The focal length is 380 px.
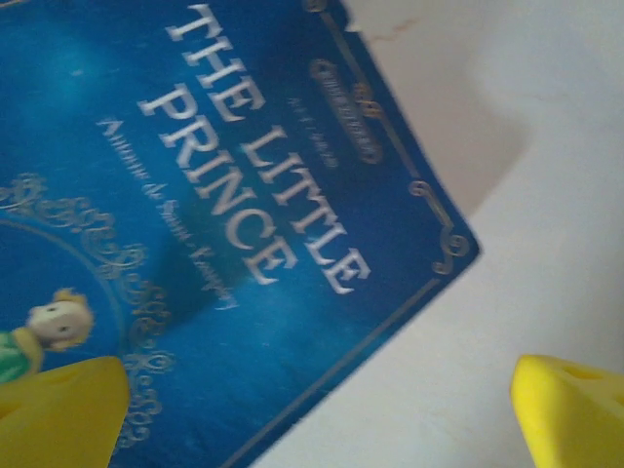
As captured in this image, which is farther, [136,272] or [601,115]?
[601,115]

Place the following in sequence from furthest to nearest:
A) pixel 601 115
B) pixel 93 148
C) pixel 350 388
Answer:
pixel 601 115 > pixel 350 388 > pixel 93 148

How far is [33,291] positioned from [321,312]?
0.079 meters

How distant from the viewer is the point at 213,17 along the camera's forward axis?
11.5cm

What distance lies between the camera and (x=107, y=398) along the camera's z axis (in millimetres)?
87

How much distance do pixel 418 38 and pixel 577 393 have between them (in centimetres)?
14.4

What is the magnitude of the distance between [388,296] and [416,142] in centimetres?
5.7

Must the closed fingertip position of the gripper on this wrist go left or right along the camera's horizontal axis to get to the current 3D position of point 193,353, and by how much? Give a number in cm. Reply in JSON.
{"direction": "left", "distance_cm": 3.6}

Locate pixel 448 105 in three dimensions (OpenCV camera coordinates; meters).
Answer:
(0.059, -0.055, 0.167)

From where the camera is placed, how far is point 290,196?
0.398 ft

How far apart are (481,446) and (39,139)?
204 millimetres

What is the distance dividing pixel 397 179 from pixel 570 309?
134 mm

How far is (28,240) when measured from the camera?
0.320ft

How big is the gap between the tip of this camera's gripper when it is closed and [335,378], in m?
0.035

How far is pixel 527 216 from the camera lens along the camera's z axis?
0.609 feet

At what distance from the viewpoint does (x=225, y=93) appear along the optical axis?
11.6 cm

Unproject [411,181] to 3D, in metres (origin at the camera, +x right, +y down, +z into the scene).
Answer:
(0.036, -0.018, 0.138)

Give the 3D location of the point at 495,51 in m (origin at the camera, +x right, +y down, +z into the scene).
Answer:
(0.086, -0.085, 0.180)

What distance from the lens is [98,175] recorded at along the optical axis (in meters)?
0.103

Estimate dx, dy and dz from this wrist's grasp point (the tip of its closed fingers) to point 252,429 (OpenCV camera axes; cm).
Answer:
(-2.0, 2.5, 2.1)

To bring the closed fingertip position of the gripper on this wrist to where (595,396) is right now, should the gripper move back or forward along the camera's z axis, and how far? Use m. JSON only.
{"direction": "back", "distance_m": 0.024}

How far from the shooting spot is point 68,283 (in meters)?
0.100

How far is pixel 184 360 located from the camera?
0.358 feet

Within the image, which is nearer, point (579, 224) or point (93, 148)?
point (93, 148)

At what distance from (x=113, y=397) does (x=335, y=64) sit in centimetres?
11.8

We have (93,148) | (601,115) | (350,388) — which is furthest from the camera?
(601,115)
